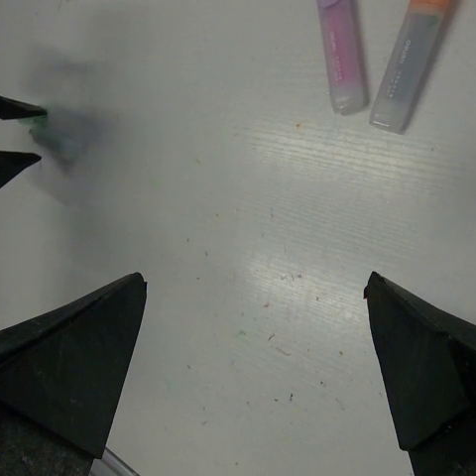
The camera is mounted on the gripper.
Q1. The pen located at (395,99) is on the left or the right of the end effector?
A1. Relative to my fingers, the pen located at (395,99) is on my right.

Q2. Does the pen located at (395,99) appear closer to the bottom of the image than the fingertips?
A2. No.

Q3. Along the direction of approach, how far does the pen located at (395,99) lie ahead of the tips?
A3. Along where the gripper points, the separation between its tips and the pen located at (395,99) is 15.7 centimetres.

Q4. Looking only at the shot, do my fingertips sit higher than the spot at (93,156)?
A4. No.

